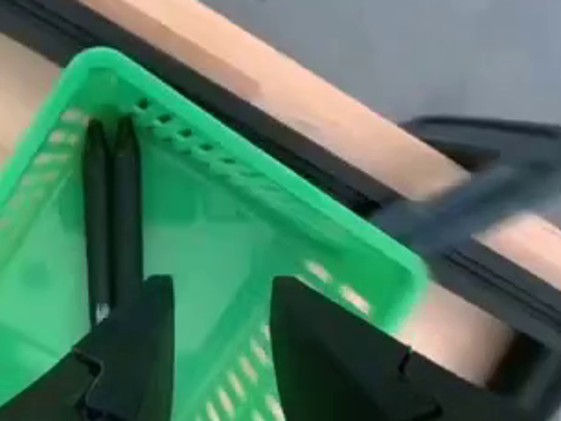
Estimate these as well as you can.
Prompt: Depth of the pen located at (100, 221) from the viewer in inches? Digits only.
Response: 7.6

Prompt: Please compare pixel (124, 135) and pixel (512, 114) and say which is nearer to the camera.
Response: pixel (124, 135)

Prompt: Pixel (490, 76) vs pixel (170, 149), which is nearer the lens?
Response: pixel (170, 149)

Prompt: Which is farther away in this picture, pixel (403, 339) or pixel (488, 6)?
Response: pixel (488, 6)

